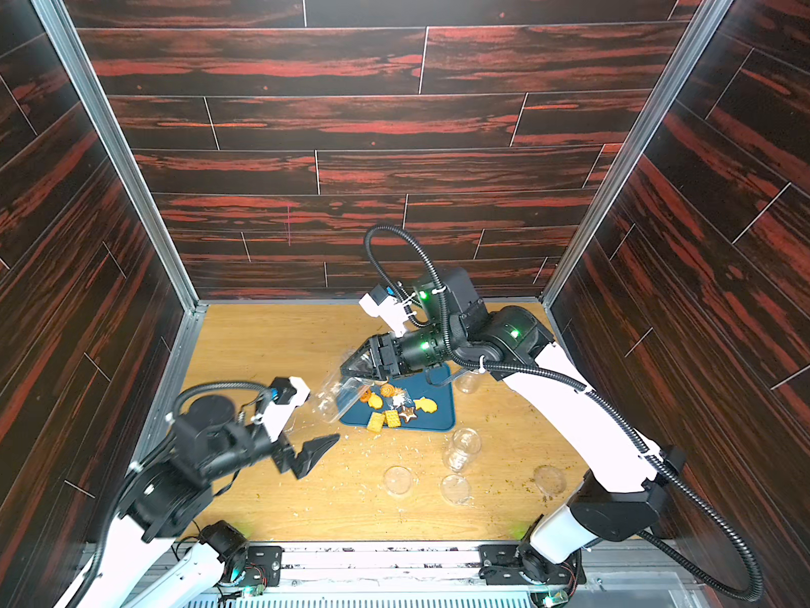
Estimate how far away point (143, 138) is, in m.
0.849
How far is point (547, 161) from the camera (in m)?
0.881
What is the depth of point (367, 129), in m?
0.825
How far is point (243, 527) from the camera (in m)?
0.808
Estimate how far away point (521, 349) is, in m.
0.427
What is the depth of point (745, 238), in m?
0.629
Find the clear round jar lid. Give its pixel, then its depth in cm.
(554, 484), 85.6 cm
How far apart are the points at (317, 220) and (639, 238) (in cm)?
77.5
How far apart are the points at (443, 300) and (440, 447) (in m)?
0.556
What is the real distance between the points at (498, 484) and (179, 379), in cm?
88.9
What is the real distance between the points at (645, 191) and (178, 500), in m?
1.095
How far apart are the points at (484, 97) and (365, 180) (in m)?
0.303
